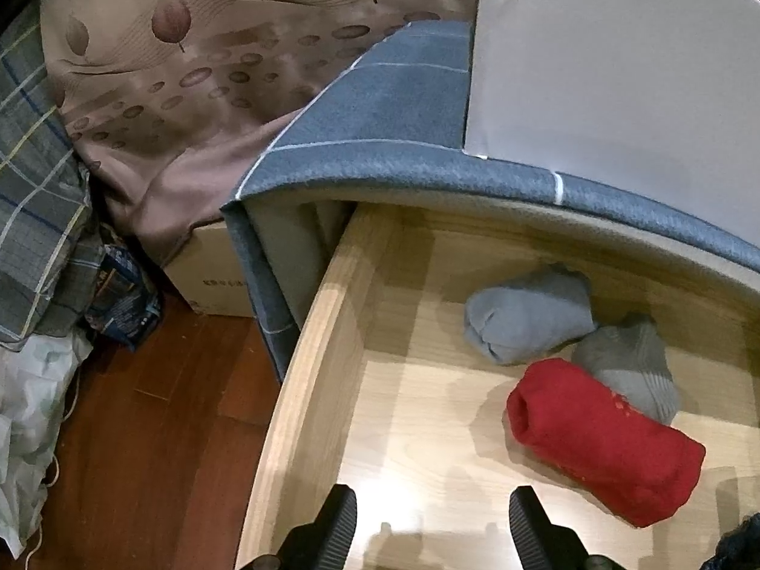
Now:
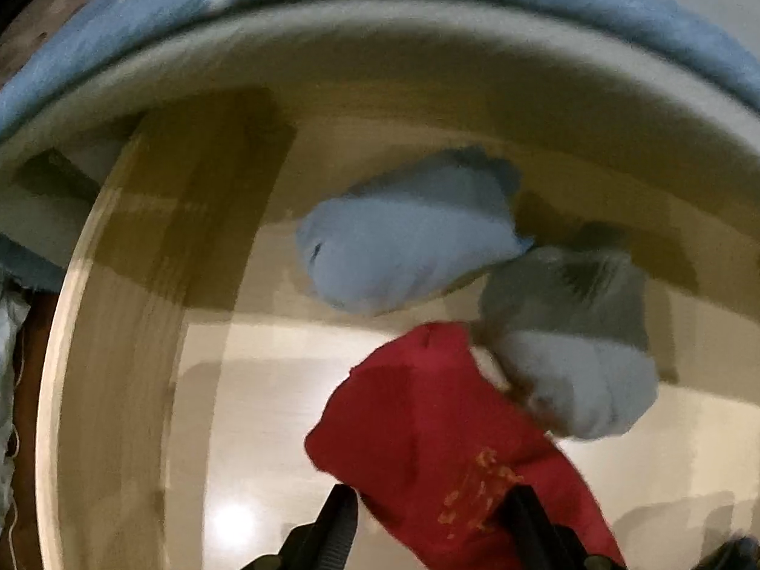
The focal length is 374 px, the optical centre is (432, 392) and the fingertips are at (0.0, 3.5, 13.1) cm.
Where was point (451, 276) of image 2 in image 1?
[560, 341]
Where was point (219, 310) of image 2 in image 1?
[394, 353]
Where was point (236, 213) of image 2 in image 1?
[398, 286]
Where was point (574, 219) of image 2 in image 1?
[619, 311]
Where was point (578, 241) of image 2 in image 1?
[625, 322]
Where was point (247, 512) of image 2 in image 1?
[412, 494]
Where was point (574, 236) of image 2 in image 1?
[622, 320]
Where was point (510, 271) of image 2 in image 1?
[591, 339]
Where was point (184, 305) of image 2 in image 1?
[364, 346]
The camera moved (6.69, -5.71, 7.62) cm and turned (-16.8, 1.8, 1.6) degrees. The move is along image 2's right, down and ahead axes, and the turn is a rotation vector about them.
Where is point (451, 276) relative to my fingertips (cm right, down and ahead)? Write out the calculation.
Same point in image 1: (560, 341)
Lens distortion: too large to triangulate
Estimated depth ~ 13.7 cm
Right of the camera ~ 0.7 cm
Down from the camera ~ -4.4 cm
From the fingertips = (right, down, depth) - fingertips = (0.7, -4.4, 13.7) - (0.0, 3.5, 13.1) = (0.7, -7.9, 0.6) cm
Between the fingers? no
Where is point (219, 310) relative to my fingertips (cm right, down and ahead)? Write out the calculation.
Same point in image 1: (394, 353)
Lens distortion: too large to triangulate
Estimated depth ~ 15.3 cm
Right of the camera ~ -10.1 cm
Down from the camera ~ -3.8 cm
From the fingertips = (right, down, depth) - fingertips = (-10.1, -3.8, 15.3) - (0.0, 3.5, 13.1) = (-10.1, -7.3, 2.2) cm
Between the fingers? no
